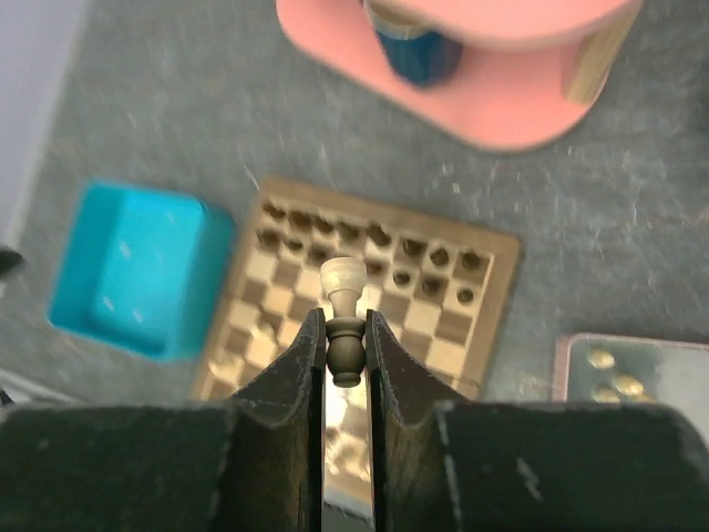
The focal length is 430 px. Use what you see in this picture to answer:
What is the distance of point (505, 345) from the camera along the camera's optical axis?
0.423 metres

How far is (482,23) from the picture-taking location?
0.901 feet

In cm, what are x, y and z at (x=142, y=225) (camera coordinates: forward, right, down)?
(56.3, -27.4, -5.4)

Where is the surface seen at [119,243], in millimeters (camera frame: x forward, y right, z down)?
(569, -309, -31)

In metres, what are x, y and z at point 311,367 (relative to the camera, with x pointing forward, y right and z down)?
(0.095, -0.009, 0.022)

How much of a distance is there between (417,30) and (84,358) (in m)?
0.551

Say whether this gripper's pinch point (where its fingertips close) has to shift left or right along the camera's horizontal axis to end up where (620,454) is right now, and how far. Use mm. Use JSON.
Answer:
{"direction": "right", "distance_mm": 22}

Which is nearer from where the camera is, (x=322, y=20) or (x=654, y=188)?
(x=654, y=188)

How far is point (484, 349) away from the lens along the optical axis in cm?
40.4

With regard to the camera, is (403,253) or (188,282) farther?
(188,282)

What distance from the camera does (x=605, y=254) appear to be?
0.410 m

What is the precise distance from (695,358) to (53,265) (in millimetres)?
755

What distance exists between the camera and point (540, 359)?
0.413 meters

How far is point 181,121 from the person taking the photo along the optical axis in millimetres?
573

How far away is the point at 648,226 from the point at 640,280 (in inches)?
2.06

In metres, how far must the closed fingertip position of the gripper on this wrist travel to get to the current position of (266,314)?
0.334

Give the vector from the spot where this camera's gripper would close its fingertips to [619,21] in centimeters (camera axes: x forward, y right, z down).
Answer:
(14.8, 18.8, -18.8)

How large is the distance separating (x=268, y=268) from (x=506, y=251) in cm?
24.8

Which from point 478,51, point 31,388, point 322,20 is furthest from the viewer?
point 31,388

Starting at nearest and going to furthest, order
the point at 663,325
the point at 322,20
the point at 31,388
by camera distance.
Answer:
the point at 663,325, the point at 322,20, the point at 31,388

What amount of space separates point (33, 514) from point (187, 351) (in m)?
0.490

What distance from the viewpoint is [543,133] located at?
0.415m

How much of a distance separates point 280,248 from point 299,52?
25.6 cm

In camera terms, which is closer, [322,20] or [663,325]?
[663,325]

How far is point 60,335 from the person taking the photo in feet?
1.895

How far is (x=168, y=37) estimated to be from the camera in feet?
1.974

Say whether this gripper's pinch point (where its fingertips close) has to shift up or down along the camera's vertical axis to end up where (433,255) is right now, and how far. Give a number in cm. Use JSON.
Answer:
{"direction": "up", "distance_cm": 2.9}
